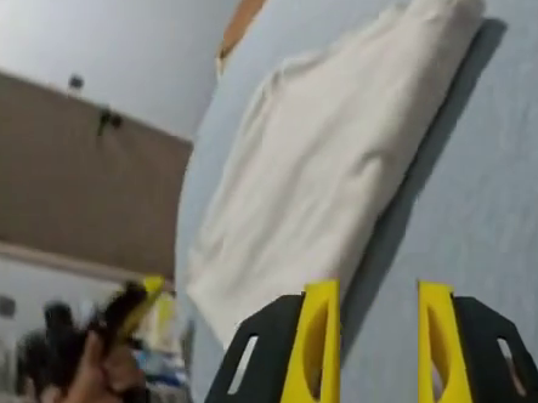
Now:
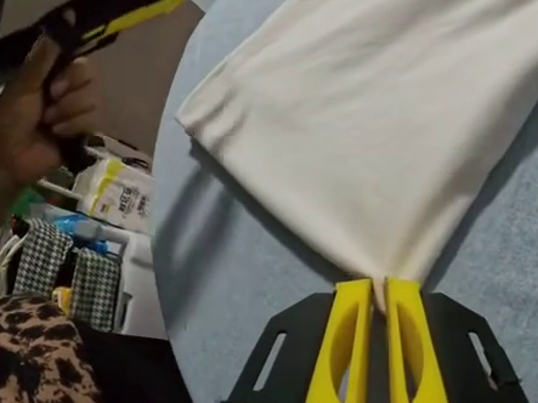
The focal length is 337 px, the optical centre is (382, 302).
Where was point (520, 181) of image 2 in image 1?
[368, 316]
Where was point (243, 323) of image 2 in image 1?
out of view
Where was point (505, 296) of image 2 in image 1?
out of view
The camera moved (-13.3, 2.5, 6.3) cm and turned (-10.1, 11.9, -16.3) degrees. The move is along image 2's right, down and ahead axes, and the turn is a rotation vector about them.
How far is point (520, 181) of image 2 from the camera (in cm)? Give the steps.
Same point in image 1: (368, 316)
Lens distortion: too large to triangulate
Depth ≈ 17.3 cm
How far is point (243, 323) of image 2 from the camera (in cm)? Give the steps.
Same point in image 1: out of view, so can't triangulate
Depth ≈ 23.5 cm
